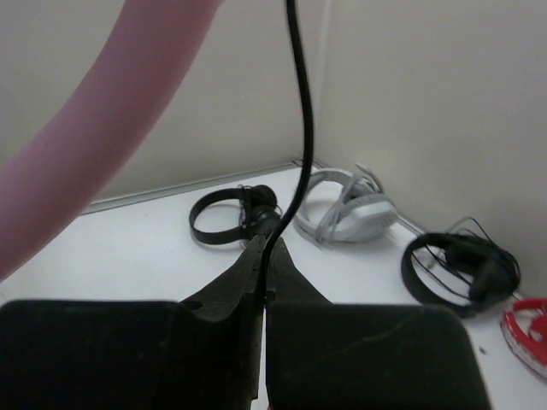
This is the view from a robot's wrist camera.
[INFO] the spot at pixel (x=52, y=155) distance from viewpoint (centimeters): 11.2
[INFO] the headphones @ (x=85, y=128) camera depth (centimeters): 11.3
[INFO] distance from camera to the spot at pixel (x=411, y=256) (centimeters): 62.4
